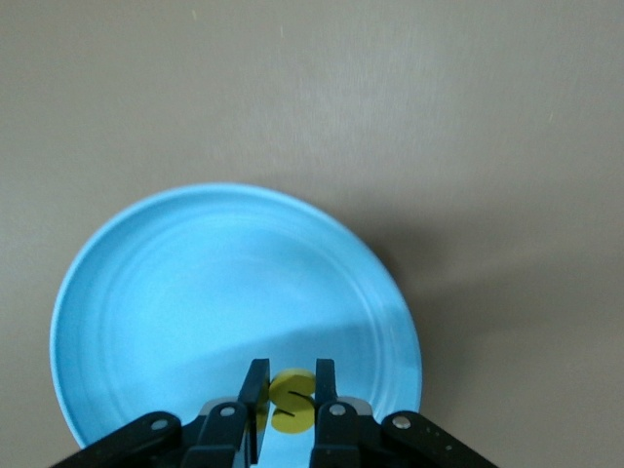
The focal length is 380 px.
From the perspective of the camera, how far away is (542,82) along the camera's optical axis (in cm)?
18.2

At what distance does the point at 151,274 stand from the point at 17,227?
91 mm

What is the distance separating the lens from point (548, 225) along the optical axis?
191 mm

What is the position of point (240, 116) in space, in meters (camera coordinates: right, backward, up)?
(-0.040, -0.200, 0.065)

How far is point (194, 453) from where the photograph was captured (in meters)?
0.090

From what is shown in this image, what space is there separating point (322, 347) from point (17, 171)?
203mm

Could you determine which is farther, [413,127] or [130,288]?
[130,288]

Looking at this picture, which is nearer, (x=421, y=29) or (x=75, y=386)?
(x=421, y=29)

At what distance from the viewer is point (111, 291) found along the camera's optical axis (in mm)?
210

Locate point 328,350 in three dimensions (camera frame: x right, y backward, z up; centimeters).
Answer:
(0.7, -20.6, -6.1)

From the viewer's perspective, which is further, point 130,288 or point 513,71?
point 130,288

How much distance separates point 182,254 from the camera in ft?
0.679

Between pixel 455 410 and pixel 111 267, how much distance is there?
0.207 metres

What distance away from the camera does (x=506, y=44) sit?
7.14 inches

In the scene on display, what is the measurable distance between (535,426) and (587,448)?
1.15 inches

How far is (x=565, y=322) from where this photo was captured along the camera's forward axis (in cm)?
19.7

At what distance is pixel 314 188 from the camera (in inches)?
7.92

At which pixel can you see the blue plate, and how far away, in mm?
(176, 293), 212 mm
